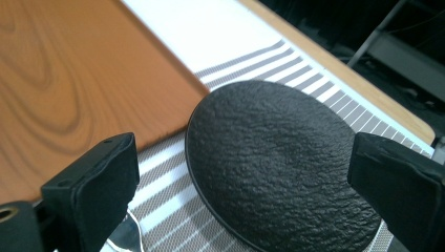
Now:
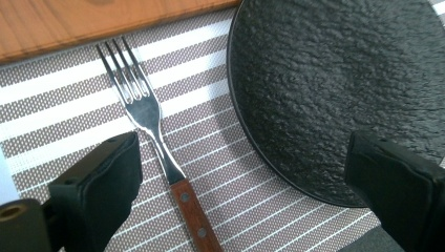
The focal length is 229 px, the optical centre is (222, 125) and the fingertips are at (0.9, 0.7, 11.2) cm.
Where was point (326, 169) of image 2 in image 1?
[302, 234]
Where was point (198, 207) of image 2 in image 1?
out of view
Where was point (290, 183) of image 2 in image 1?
out of view
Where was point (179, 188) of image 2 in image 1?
out of view
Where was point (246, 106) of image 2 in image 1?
[214, 200]
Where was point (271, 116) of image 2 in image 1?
[237, 202]
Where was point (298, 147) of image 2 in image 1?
[270, 222]
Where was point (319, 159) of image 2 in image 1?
[291, 227]
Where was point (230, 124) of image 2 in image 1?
[206, 221]
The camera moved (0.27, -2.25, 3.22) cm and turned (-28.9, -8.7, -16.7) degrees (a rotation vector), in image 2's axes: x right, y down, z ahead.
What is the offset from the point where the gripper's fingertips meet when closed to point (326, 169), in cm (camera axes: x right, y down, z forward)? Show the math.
Match in image 1: (302, 234)
Lens distortion: small
Without the rotation = (302, 234) rotated by (28.9, 8.7, 16.7) degrees = (314, 136)
Shift in y = 136 − 169 = -33 px
Pixels from centre = 136 − 125 = 11 px
Depth = (focal length × move down − pixels from centre × move ahead) / shift = (229 × (-2.25) − 11 × 3.22) / (-33) = (-515.25 − 35.42) / (-33) = -550.67 / (-33) = 16.7 cm
Right of the camera = (x − centre x) × depth / focal length = (326 − 222) × 16.7 / 229 = 7.6 cm
Down from the camera = (y − centre y) × depth / focal length = (169 − 125) × 16.7 / 229 = 3.2 cm
Offset = (right, down, depth) − fingertips = (7.6, 3.2, 16.7) − (0.9, 0.7, 11.2) = (6.7, 2.5, 5.5) cm
If I closed now, would that point be between the fingertips? no
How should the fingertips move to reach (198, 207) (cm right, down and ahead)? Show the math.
Match in image 1: out of view, so can't triangulate
Depth ≈ 15.7 cm
Right of the camera = (x − centre x) × depth / focal length = (198 − 222) × 15.7 / 229 = -1.6 cm
Down from the camera = (y − centre y) × depth / focal length = (207 − 125) × 15.7 / 229 = 5.6 cm
Offset = (right, down, depth) − fingertips = (-1.6, 5.6, 15.7) − (0.9, 0.7, 11.2) = (-2.5, 4.9, 4.5) cm
If I closed now, would that point be between the fingertips? no
